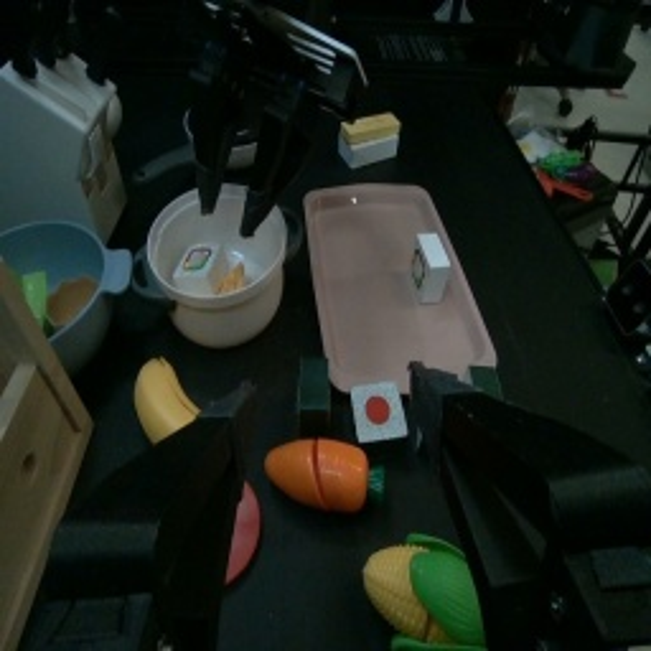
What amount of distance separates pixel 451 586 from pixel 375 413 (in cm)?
11.1

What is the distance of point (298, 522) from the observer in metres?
0.281

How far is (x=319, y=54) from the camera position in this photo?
26.0 centimetres

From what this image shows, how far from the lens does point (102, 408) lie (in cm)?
32.2

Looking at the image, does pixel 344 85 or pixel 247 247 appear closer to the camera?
pixel 344 85

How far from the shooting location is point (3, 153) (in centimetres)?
35.6

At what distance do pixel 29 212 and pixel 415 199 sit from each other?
414 millimetres

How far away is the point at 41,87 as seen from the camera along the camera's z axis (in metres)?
0.337

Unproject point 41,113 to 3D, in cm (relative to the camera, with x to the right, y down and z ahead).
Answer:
(-24.3, -13.8, 33.6)

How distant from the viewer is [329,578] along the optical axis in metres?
0.262

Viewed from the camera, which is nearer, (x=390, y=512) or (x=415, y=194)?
(x=390, y=512)

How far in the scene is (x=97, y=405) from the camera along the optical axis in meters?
0.324

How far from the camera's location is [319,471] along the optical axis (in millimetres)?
266

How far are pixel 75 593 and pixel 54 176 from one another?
399 mm

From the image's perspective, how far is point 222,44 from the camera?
261 mm

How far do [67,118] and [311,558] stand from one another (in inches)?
13.31

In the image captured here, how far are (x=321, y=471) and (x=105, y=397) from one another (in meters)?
0.192

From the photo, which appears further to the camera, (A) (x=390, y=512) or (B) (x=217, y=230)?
(B) (x=217, y=230)

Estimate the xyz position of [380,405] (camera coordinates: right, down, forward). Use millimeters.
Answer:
(41, 44, 306)

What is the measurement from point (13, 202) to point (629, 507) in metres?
0.486

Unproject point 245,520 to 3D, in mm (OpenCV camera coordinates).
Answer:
(-56, 99, 274)
